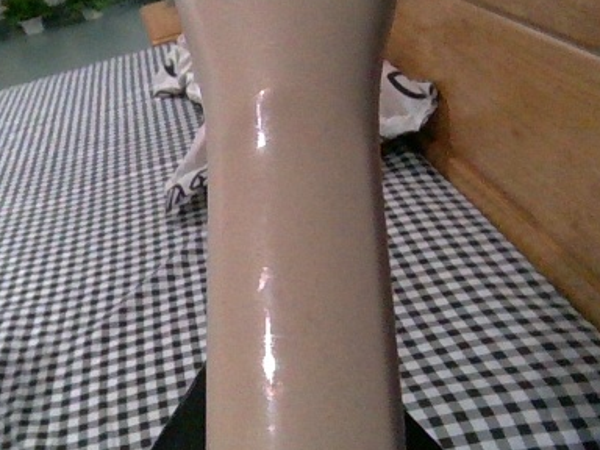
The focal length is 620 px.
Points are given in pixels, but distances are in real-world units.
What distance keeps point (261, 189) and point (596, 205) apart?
567mm

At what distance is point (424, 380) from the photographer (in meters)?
0.585

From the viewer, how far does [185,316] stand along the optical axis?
712 mm

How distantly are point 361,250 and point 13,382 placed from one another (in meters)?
0.687

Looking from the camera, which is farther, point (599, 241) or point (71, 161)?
point (71, 161)

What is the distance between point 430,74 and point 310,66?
79.5 centimetres

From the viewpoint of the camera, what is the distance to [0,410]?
62.6 cm

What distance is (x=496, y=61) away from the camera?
685mm

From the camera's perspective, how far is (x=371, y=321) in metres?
0.076

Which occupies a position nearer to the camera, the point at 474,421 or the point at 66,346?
the point at 474,421

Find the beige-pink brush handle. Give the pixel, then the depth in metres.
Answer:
[299, 171], 0.080 metres

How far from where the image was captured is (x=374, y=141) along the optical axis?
8.7 centimetres

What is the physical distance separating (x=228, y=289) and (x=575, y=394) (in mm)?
550

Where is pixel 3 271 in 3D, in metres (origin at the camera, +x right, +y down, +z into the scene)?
(-0.423, 0.066, 0.847)

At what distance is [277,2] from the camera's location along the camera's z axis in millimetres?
88

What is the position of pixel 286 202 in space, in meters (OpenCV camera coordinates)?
(-0.002, -0.003, 0.079)

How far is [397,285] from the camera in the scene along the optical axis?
70.4 centimetres

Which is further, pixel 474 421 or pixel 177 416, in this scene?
pixel 474 421
